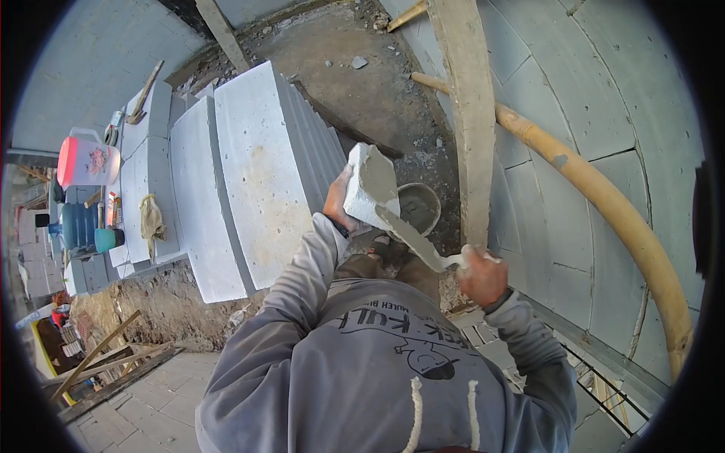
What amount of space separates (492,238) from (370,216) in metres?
0.887

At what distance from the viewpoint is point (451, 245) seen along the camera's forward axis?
1.276 meters

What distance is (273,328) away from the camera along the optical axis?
0.908ft

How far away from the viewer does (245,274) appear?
1.708 ft

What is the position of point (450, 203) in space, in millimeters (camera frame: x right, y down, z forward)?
(528, -98, 1234)

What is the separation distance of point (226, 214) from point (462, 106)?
63.6cm

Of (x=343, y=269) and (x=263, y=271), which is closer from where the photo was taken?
(x=263, y=271)

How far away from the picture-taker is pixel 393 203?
43.7 centimetres

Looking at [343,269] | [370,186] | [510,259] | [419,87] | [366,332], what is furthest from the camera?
[419,87]

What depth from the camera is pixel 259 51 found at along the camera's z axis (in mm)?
1366

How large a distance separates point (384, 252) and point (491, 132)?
33.98 inches

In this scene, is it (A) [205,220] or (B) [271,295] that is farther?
(A) [205,220]

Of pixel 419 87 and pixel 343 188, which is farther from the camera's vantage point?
pixel 419 87

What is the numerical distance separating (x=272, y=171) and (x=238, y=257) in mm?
228

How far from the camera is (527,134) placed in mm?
407

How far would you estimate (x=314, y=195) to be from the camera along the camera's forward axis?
0.568 metres

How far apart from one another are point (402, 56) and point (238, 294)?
1594 millimetres

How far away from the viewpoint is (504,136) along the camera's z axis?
0.665m

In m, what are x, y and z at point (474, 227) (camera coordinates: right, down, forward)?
(0.419, 0.022, 0.749)

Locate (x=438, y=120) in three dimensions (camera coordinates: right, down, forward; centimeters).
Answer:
(47.8, -58.7, 121.4)

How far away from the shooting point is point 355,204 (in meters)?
0.393

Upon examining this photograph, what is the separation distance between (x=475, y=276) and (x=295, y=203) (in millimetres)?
397

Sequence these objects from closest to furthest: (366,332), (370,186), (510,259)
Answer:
(366,332), (370,186), (510,259)
